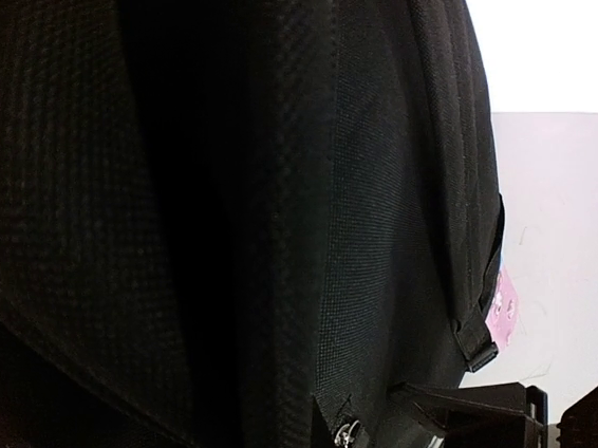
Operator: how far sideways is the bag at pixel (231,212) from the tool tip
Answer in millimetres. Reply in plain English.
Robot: The left-right offset of the bag with respect to the end effector is 10 mm left.
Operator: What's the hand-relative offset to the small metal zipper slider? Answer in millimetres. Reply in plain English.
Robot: The TCP reaches the small metal zipper slider after a tool-frame translation of 22 mm right, 40 mm down and 11 mm forward.
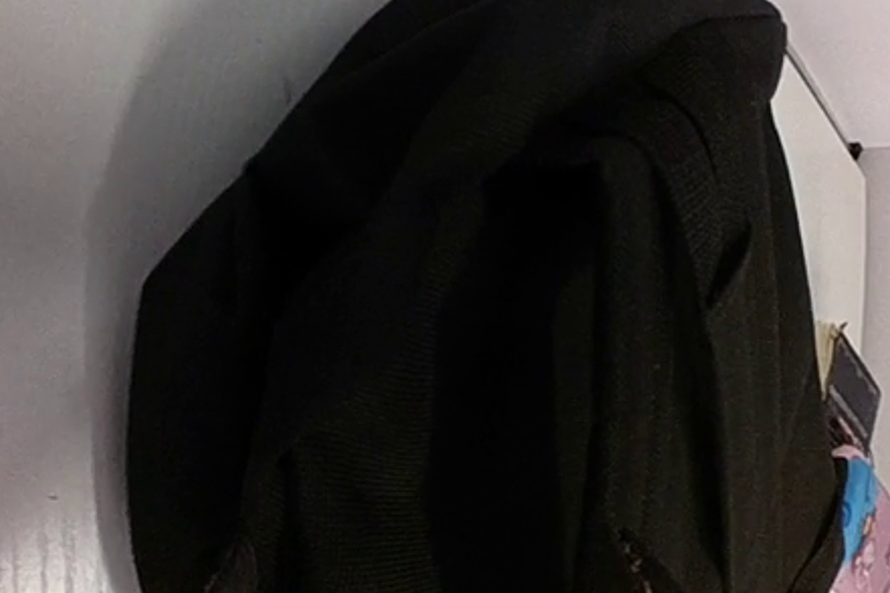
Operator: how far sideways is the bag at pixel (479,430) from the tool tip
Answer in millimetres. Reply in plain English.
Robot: The left-right offset of the bag at pixel (479,430) with respect to the end effector is 7 mm right.
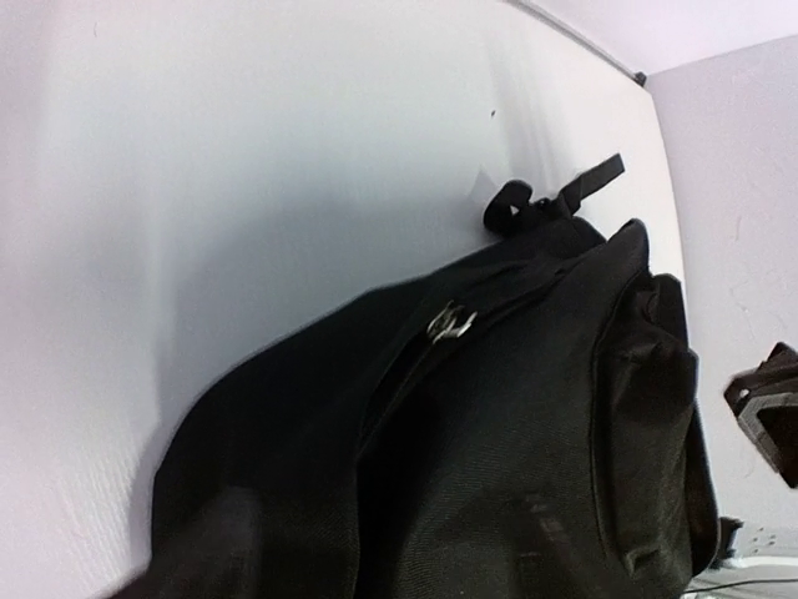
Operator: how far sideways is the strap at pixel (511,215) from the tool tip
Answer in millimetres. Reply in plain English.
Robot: The left-right offset of the strap at pixel (511,215) with respect to the end effector is 87 mm right.
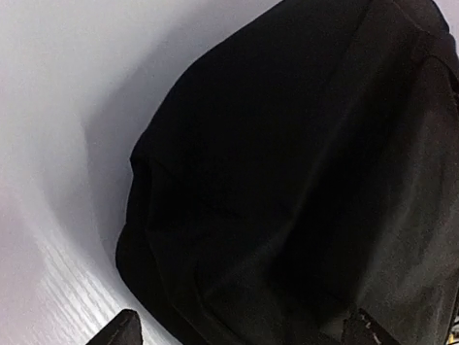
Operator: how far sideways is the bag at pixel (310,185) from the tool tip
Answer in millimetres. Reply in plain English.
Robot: The left-right offset of the bag with respect to the end effector is 26 mm right.
